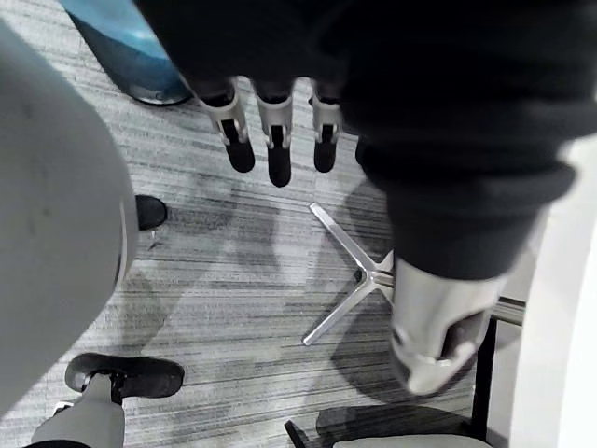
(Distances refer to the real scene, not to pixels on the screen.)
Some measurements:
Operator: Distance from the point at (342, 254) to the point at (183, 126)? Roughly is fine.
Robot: Approx. 437 millimeters.
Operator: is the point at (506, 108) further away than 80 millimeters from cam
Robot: No.
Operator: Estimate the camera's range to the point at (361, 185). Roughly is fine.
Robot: Approx. 709 millimeters.
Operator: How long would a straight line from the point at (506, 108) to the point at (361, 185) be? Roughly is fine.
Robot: Approx. 685 millimeters.
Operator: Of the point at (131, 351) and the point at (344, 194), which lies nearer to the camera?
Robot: The point at (131, 351).
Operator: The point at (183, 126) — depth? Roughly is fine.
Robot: Approx. 537 millimeters.
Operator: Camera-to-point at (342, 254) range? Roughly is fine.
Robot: Approx. 687 millimeters.
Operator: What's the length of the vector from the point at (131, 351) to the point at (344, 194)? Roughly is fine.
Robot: Approx. 541 millimeters.
